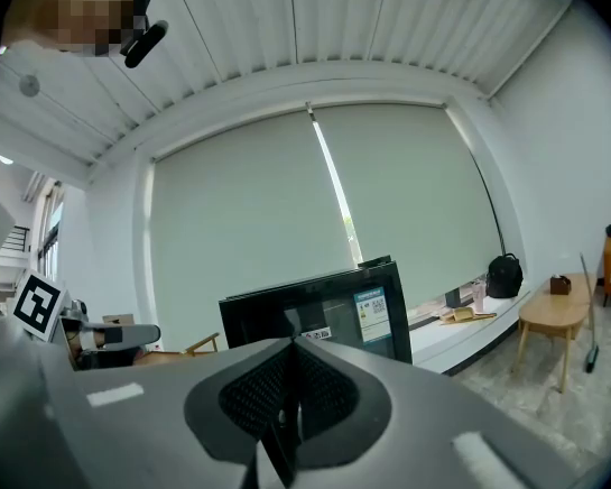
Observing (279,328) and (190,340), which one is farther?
(190,340)

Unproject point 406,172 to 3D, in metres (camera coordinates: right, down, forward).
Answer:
(0.869, -0.631, 1.306)

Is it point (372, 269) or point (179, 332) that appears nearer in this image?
point (372, 269)

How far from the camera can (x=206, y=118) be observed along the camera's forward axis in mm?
1265

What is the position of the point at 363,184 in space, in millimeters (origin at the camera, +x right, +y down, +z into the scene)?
(460, -476, 1282)

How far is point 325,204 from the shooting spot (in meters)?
1.262

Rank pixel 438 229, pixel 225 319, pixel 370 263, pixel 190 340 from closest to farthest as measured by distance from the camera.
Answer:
pixel 225 319, pixel 370 263, pixel 190 340, pixel 438 229

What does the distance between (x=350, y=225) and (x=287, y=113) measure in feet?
4.061

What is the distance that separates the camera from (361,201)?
125.8 cm

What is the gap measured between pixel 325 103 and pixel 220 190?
4.226ft

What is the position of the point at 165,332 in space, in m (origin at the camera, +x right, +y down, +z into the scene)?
(-1.226, 0.757, 1.095)

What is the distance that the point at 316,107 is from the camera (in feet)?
4.641

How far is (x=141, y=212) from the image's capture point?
1.196m

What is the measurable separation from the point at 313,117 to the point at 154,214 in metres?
1.760

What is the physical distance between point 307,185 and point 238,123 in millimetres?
964

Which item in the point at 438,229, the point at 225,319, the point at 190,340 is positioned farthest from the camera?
the point at 438,229

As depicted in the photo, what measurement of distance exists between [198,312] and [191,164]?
53.01 inches

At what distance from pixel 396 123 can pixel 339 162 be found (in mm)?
819

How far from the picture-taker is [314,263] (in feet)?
3.915

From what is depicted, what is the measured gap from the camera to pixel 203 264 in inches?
47.02

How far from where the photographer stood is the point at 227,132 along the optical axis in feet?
4.573

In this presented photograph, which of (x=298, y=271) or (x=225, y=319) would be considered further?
(x=298, y=271)

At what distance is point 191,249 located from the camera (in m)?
1.213
